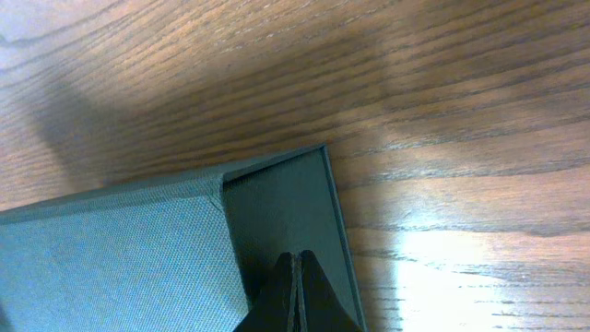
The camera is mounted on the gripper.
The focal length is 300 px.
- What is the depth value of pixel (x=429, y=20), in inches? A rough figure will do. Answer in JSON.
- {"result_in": 5}
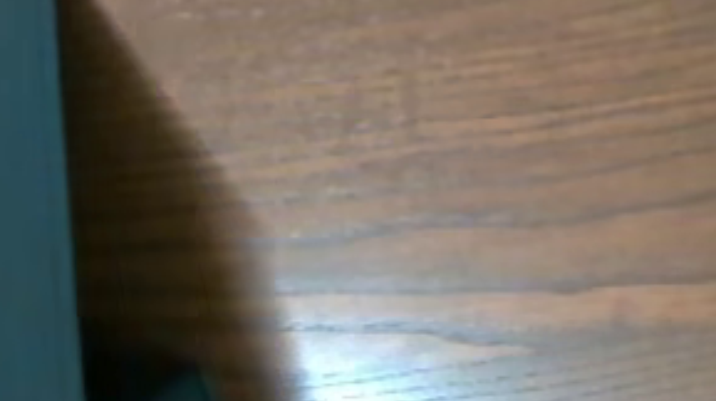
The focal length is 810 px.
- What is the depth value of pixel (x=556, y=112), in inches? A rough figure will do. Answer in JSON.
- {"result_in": 11}
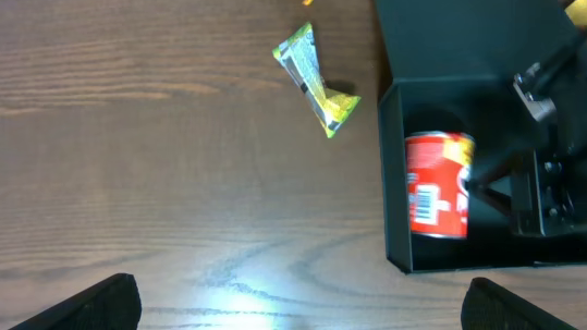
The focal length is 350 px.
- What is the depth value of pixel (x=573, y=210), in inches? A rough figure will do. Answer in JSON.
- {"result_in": 10}
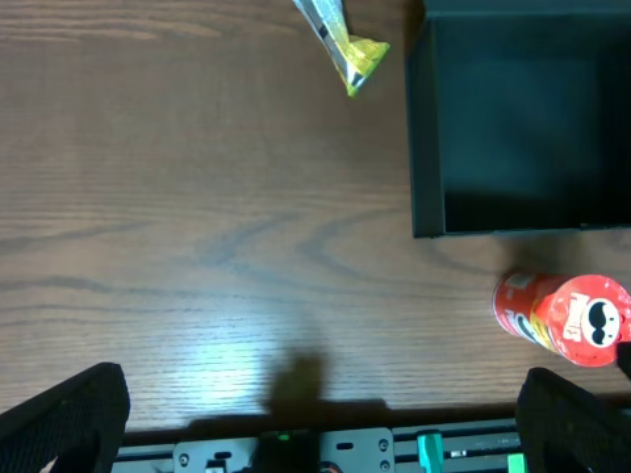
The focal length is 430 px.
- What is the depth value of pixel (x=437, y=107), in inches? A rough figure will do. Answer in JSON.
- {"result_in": 14}
